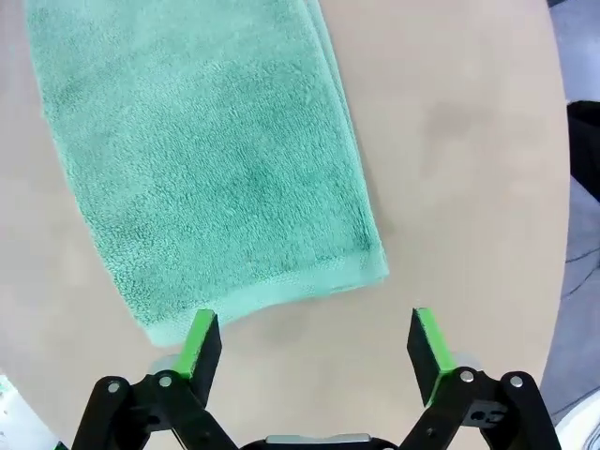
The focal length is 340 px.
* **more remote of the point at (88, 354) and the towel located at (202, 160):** the point at (88, 354)
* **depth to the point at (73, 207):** 0.195 metres
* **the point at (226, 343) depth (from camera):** 0.233 metres
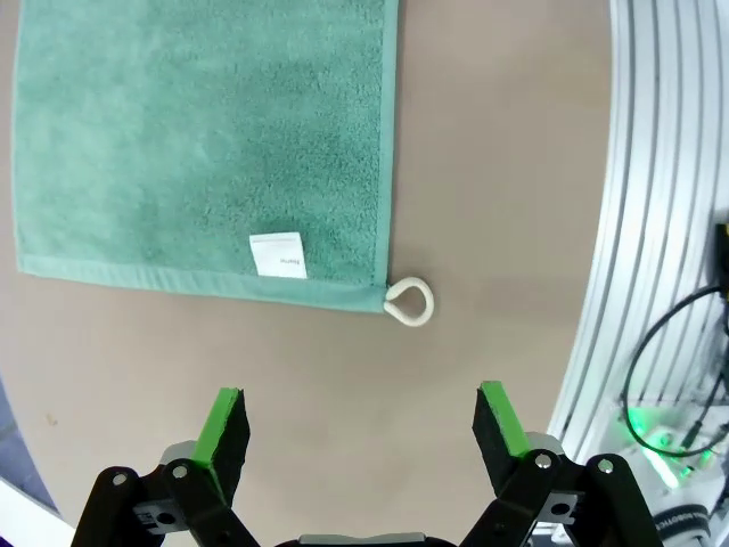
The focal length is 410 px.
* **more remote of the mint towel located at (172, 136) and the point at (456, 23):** the mint towel located at (172, 136)
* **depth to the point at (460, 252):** 0.239 metres
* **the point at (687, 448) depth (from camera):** 0.343 metres
